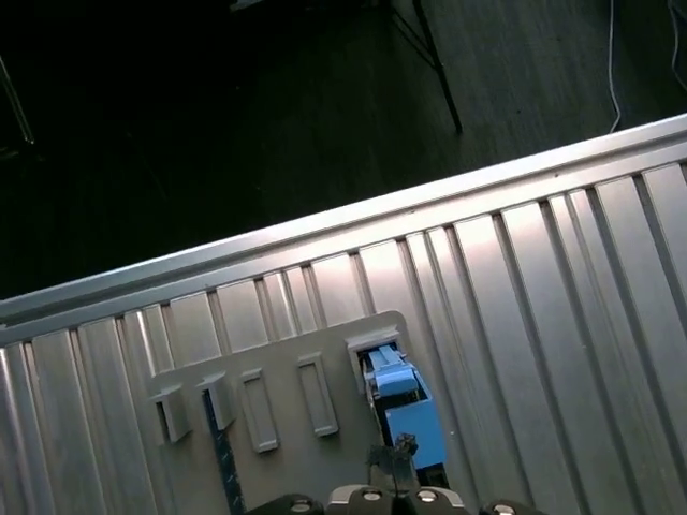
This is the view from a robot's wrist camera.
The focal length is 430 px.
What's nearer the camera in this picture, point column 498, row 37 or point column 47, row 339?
point column 47, row 339
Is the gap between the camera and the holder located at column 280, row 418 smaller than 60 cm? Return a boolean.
true
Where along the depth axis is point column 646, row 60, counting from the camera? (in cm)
about 113.3 cm
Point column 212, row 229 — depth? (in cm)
about 113.4 cm
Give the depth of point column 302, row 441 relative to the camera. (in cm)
about 32.1 cm
